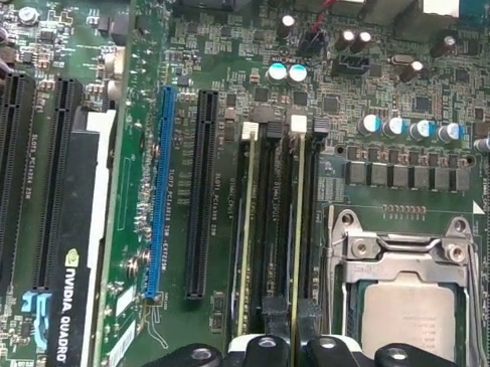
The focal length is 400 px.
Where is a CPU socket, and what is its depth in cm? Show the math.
Pixel: (407, 289)
Opposite edges: (326, 283), (478, 294)
Apparent size = sqrt((478 - 326)**2 + (294 - 283)**2) = 152 px
Real size ~ 7.3 cm
Depth = focal length * real size / apparent size = 400 * 7.3 / 152 = 19.2 cm
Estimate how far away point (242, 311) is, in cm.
16.3
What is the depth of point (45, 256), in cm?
16.5
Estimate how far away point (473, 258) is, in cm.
18.7
